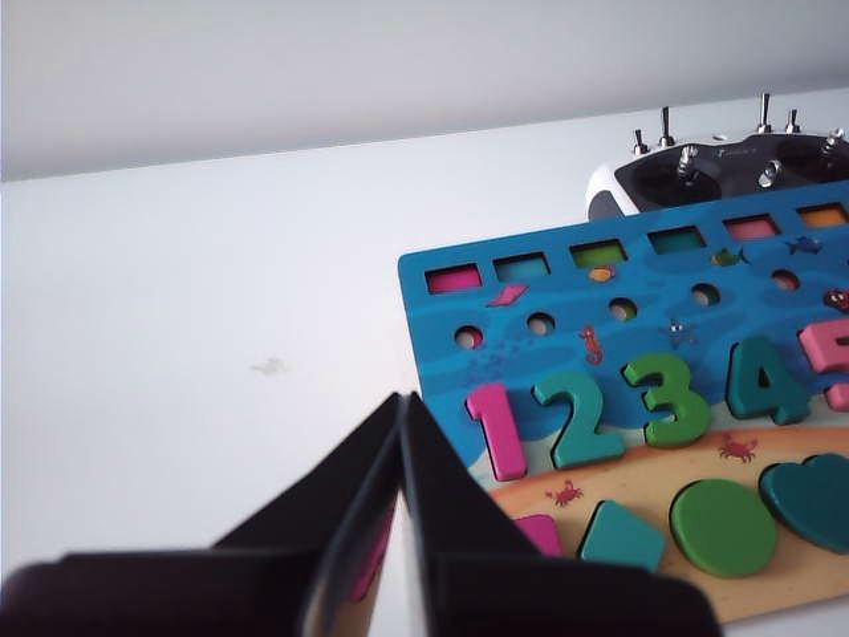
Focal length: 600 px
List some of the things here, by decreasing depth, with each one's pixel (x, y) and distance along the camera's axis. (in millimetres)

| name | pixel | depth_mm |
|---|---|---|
| pink block | [756, 227] | 300 |
| pink block | [460, 278] | 286 |
| blue number puzzle board | [687, 283] | 278 |
| pink number one | [488, 404] | 241 |
| green number three | [693, 417] | 236 |
| dark teal heart block | [811, 498] | 220 |
| green circle block | [722, 526] | 217 |
| teal pentagon block | [617, 535] | 215 |

